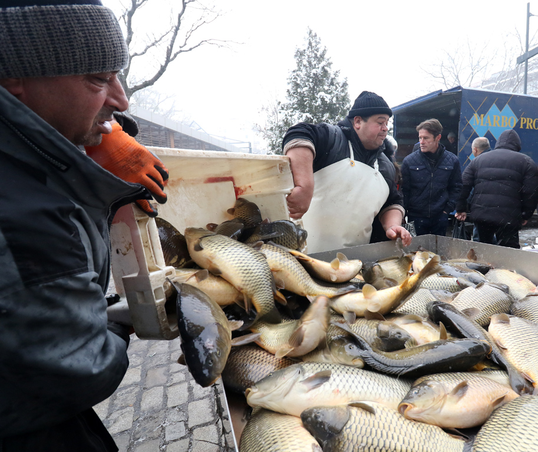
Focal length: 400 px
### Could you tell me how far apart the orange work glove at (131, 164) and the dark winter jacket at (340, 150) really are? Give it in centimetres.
109.1 cm

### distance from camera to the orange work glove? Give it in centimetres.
95.2 cm

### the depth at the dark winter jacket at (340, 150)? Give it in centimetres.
181.0 cm

